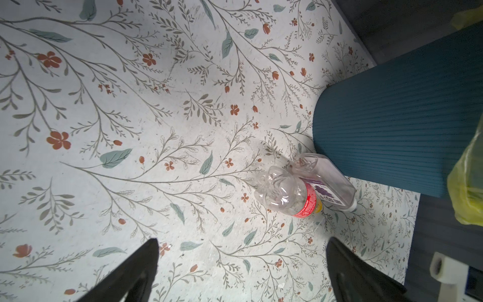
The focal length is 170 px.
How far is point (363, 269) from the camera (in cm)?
6.9
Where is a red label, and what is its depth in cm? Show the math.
Location: (311, 202)
Endpoints: (302, 217), (312, 187)
Size in the image = sqrt((312 - 302)^2 + (217 - 187)^2) = 32 px
Actual size: about 5.1 cm
Depth = focal length * actual size / size in the image = 170 * 5.1 / 32 = 27.1 cm
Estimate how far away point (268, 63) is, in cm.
30.1
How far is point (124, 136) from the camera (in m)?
0.20
